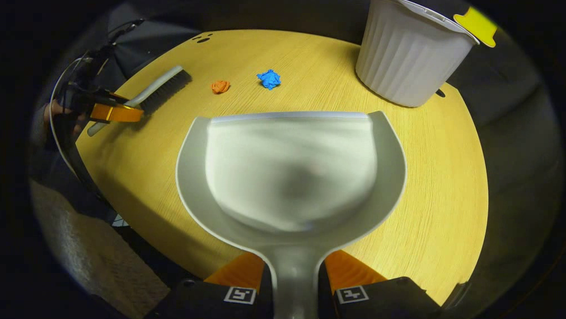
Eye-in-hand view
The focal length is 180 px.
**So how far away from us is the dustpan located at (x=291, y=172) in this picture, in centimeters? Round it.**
Looks like 18 centimeters.

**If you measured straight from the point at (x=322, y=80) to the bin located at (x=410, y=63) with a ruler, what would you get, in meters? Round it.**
roughly 0.16 meters

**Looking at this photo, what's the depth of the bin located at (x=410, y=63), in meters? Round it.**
About 0.17 meters.

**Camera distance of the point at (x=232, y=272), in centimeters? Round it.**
Depth: 9 centimeters.

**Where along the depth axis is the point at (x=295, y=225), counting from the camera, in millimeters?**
Roughly 157 millimeters from the viewpoint.

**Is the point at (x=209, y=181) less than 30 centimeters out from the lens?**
Yep

